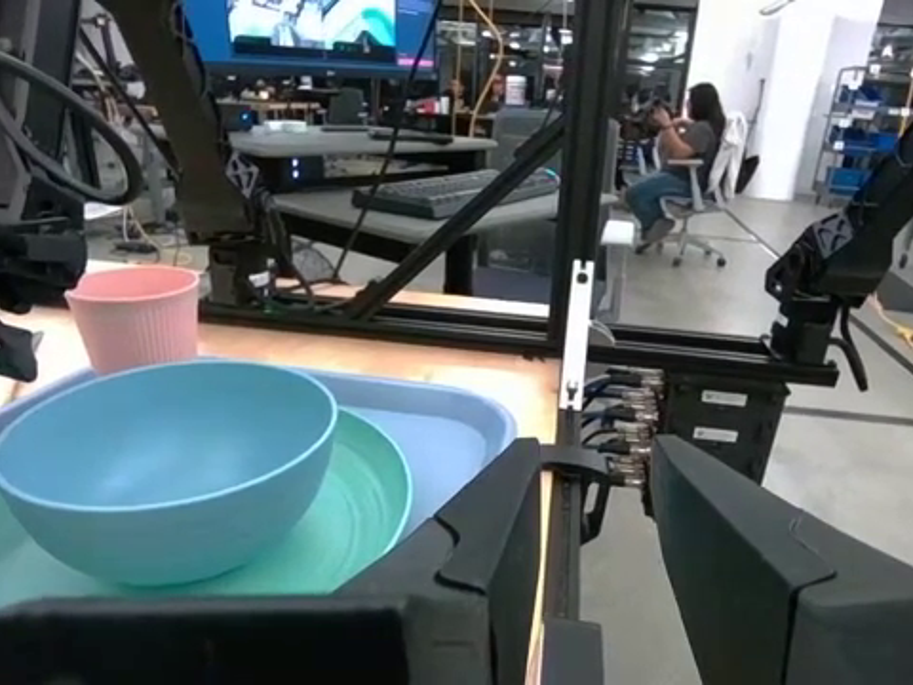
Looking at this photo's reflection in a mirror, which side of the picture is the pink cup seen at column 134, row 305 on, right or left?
right
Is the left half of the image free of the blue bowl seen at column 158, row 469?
no
